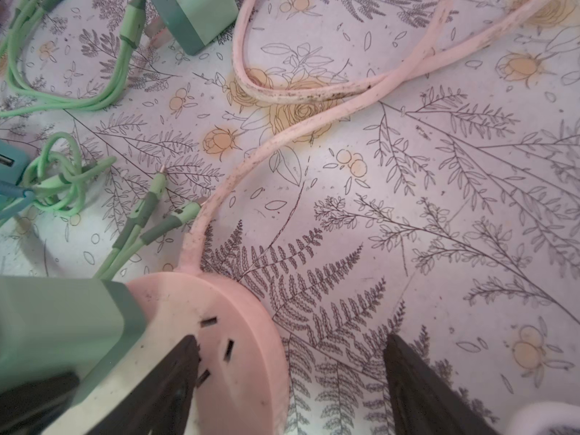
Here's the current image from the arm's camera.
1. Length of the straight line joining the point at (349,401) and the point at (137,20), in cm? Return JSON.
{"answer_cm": 24.9}
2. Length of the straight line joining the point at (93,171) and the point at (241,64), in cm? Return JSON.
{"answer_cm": 11.6}
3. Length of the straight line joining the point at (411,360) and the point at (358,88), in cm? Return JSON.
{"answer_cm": 12.8}
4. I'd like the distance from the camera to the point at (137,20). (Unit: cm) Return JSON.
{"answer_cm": 16.5}
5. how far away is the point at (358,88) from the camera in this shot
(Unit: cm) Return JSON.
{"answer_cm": 14.0}
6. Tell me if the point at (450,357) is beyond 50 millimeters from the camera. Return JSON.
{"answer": true}
